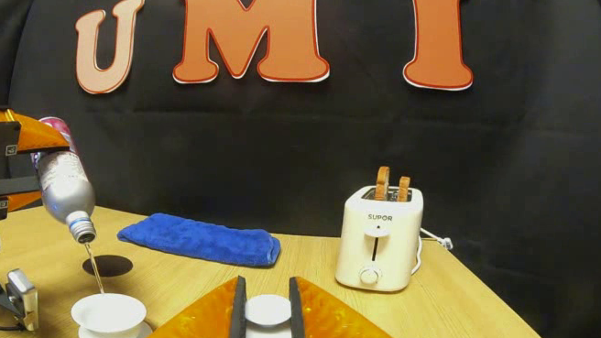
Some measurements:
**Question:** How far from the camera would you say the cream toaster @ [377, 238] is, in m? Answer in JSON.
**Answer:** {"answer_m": 0.425}

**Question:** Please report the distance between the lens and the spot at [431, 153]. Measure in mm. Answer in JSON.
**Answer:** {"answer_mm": 580}

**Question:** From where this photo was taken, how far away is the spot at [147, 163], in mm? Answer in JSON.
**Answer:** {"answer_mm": 728}

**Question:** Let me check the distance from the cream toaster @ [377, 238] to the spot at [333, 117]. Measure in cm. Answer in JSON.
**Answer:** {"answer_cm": 31.2}

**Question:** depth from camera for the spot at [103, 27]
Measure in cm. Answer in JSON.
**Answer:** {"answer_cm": 66.5}

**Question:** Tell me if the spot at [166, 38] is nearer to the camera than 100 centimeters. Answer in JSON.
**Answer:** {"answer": true}

